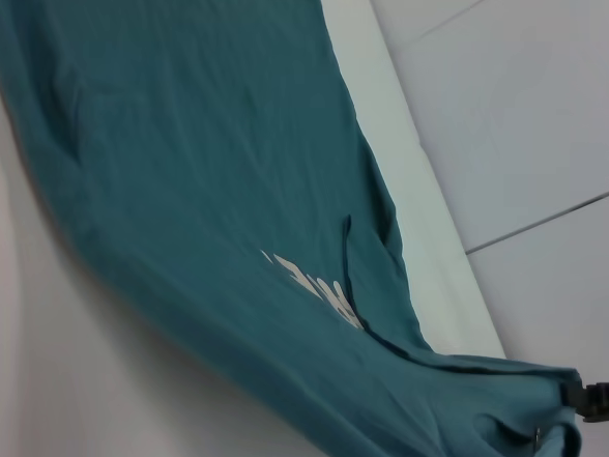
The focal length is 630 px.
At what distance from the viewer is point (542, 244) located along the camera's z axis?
936 millimetres

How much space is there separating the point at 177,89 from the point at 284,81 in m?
0.20

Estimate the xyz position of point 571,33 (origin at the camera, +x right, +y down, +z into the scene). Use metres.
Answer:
(0.406, -0.297, 0.976)

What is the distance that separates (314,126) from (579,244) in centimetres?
49.6

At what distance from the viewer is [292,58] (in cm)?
64.5

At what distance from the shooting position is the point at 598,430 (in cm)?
87.6

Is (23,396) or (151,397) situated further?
(151,397)

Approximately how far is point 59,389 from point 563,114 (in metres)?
0.89

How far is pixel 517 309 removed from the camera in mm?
938

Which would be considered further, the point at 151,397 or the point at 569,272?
the point at 569,272

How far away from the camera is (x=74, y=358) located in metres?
0.27

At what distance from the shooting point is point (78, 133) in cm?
31.5

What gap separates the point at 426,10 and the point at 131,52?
82.6 cm

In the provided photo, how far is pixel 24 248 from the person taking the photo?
0.883 ft

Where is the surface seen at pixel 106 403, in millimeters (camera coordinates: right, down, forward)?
(-85, 75, 271)

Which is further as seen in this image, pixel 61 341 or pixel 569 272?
pixel 569 272

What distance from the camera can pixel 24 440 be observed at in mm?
232

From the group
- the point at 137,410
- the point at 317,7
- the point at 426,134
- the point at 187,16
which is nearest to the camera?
the point at 137,410

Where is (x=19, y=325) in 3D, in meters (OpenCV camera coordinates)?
(-0.113, 0.039, 0.251)

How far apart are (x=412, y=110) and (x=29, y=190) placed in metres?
0.87

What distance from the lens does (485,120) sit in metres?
1.01

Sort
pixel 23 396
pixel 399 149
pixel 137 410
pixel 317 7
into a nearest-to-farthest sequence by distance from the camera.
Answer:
pixel 23 396 < pixel 137 410 < pixel 317 7 < pixel 399 149

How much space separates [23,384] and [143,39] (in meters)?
0.25
